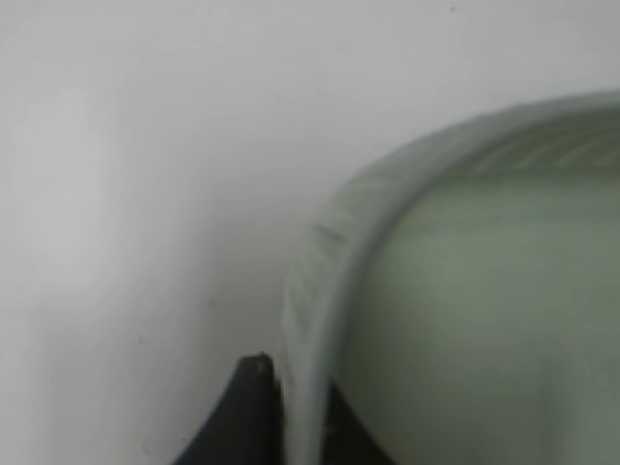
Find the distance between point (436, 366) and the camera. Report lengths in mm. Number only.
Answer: 173
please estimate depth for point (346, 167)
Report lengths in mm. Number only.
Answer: 227
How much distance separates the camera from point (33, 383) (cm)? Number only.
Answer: 20.6
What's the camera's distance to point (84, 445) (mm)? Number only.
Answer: 211
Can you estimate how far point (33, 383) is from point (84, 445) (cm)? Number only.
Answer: 2.6
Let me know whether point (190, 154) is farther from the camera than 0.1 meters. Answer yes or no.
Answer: yes
